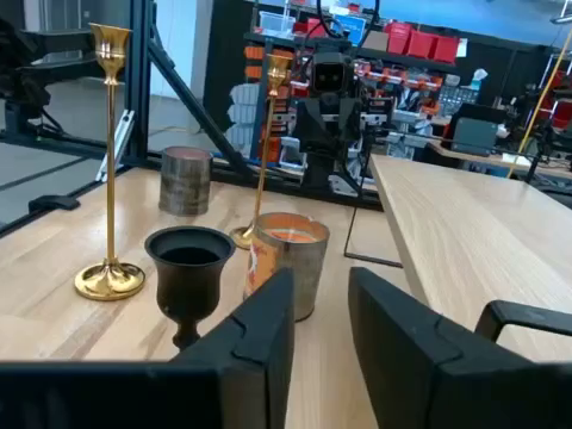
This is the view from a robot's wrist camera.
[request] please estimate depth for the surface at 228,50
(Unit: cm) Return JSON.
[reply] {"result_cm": 361}
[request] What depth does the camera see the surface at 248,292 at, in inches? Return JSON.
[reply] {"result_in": 16}
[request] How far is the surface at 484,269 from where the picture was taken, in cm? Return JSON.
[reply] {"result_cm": 23}
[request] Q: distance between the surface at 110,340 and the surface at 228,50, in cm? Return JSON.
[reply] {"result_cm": 370}
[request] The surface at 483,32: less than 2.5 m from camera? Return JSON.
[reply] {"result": false}
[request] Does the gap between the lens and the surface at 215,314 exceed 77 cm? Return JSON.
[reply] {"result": false}
